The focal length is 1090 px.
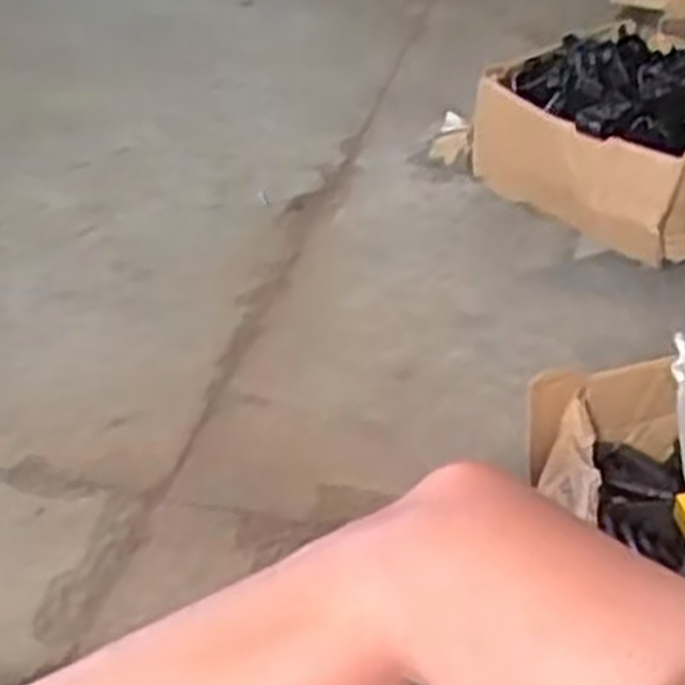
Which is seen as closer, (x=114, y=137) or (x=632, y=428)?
(x=632, y=428)

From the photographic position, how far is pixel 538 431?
33.83 inches

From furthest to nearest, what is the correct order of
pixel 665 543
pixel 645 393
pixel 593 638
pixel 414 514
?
pixel 645 393
pixel 665 543
pixel 414 514
pixel 593 638

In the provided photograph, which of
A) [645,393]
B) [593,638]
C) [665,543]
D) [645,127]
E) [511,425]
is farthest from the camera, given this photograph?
[645,127]

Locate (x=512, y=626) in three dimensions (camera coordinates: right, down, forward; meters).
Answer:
(0.085, 0.142, 0.543)

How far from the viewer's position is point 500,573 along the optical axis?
55.6 cm

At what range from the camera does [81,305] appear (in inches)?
46.88

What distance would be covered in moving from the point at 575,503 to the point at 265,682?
32.0 centimetres

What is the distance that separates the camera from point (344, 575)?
1.941ft

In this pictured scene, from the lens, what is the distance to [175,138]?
1.46 meters

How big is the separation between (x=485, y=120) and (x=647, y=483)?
58.7 cm

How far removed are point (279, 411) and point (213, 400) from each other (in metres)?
0.06

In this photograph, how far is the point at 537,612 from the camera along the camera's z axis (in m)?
0.54

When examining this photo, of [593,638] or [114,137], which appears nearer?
[593,638]

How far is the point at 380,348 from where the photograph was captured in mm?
1123

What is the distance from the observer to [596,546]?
557mm

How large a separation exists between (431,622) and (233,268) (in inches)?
29.35

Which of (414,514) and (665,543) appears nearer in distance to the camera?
(414,514)

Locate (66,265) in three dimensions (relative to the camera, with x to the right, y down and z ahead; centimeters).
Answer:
(-31.4, -8.6, 124.7)

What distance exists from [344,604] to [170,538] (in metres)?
0.35

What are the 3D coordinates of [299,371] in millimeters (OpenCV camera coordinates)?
(-43, 30, 1090)

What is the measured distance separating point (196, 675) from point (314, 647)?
7.2 cm

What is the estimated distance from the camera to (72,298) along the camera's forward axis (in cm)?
120.4
